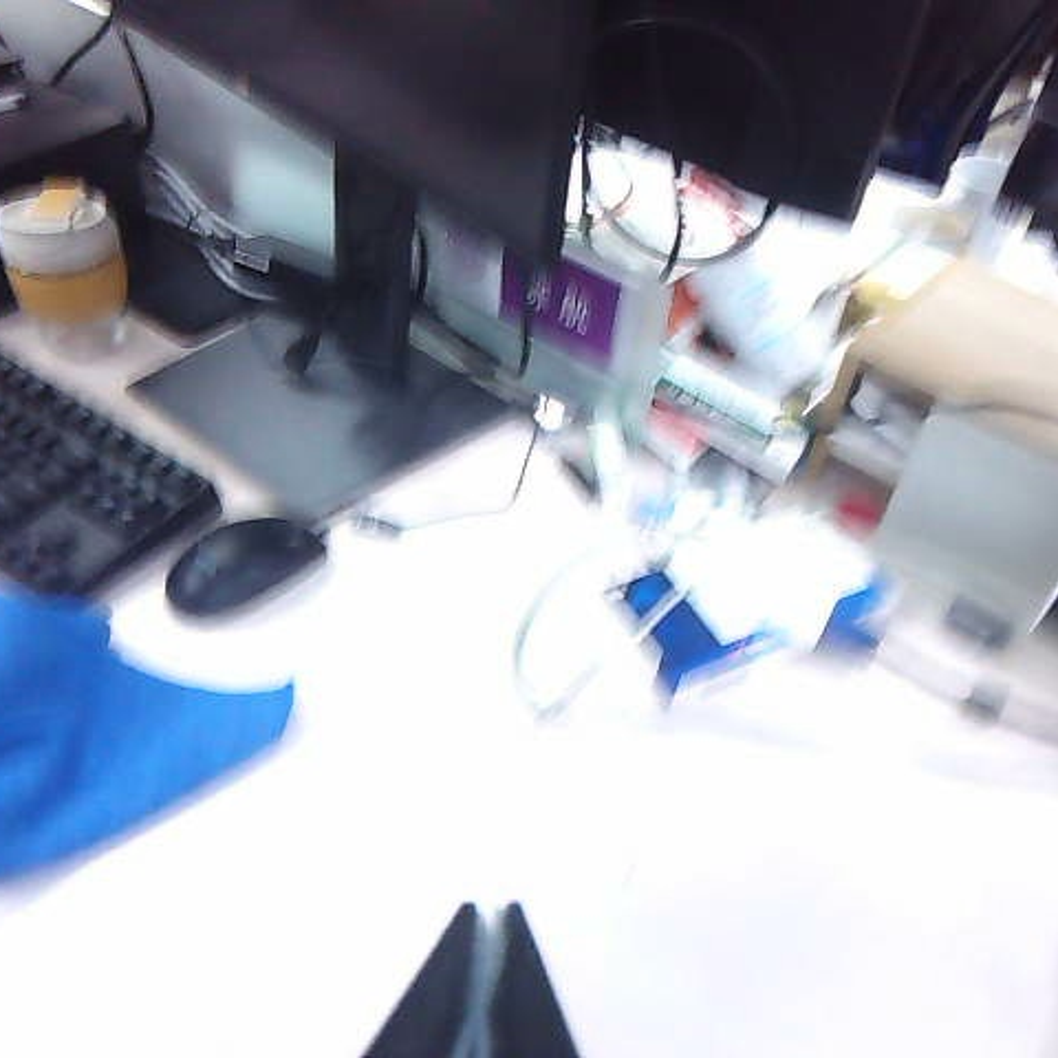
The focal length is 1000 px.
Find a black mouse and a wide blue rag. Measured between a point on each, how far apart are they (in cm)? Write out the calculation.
Black mouse: pixel (252, 556), depth ~ 65.4 cm
Wide blue rag: pixel (18, 748), depth ~ 53.0 cm
Offset across the image ~ 12.7 cm
Depth offset = 65.4 - 53.0 = 12.4 cm
Total distance = sqrt(offset across the image**2 + depth offset**2) = sqrt(12.7**2 + 12.4**2) = 17.7 cm
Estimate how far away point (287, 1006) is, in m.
0.483
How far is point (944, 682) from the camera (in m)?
0.677
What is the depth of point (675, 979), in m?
0.511
